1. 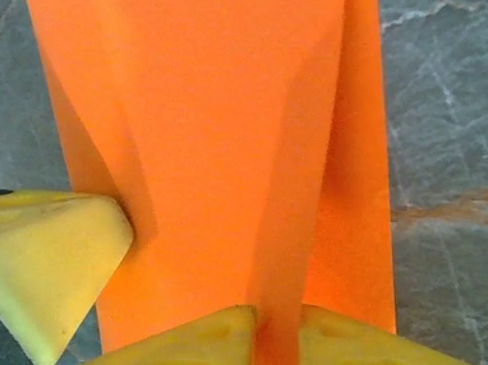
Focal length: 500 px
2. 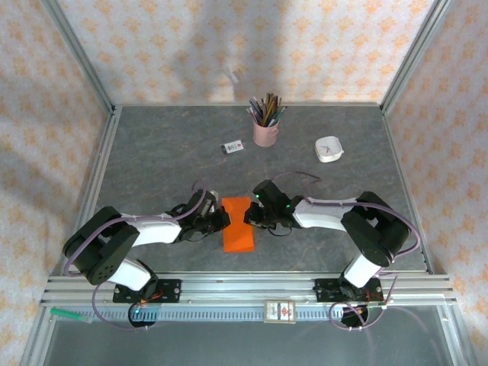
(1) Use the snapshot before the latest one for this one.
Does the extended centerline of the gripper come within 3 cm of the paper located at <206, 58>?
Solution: No.
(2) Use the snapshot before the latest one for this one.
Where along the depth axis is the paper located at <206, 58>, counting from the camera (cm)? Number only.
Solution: 10.3
